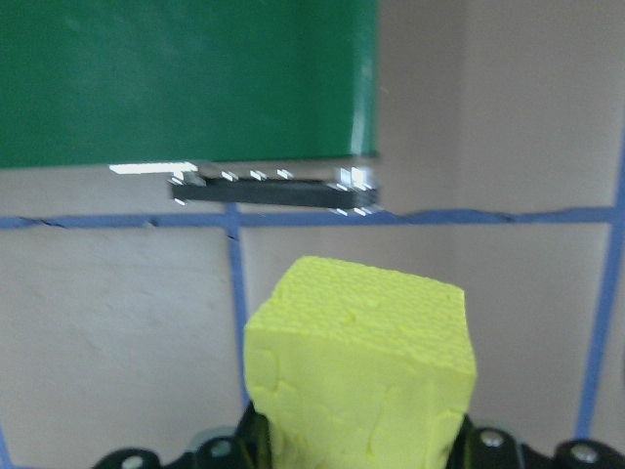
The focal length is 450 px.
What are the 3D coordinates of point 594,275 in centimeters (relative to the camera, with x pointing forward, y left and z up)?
(28.3, -17.5, -2.6)

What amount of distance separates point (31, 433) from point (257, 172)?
33.8 cm

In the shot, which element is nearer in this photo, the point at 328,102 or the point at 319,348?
the point at 319,348

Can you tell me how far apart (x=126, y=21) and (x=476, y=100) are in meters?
0.19

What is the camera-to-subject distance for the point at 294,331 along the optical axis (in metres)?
0.13

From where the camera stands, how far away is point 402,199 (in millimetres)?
287

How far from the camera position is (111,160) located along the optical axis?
23.3 centimetres

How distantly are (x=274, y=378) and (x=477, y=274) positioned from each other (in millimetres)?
199

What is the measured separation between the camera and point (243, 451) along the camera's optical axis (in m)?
0.11

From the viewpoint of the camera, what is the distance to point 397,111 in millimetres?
272

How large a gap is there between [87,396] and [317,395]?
324 mm

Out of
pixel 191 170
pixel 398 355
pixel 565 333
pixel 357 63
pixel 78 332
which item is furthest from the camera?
pixel 78 332

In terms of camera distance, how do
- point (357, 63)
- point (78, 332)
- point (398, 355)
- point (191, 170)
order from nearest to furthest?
point (398, 355)
point (357, 63)
point (191, 170)
point (78, 332)

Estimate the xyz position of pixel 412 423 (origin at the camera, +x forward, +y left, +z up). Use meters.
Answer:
(0.128, -0.027, -0.054)

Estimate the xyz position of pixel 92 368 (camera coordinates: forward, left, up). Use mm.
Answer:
(368, 183, -110)

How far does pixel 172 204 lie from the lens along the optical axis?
0.31m

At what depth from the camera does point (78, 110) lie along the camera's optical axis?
22.8cm

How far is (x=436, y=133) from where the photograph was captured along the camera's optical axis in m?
0.27

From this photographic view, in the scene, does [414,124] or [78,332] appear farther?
[78,332]

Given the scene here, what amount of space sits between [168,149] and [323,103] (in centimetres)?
8.1

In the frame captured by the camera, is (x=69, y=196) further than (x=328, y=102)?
Yes

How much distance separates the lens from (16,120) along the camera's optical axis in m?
0.23

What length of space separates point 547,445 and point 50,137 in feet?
1.24
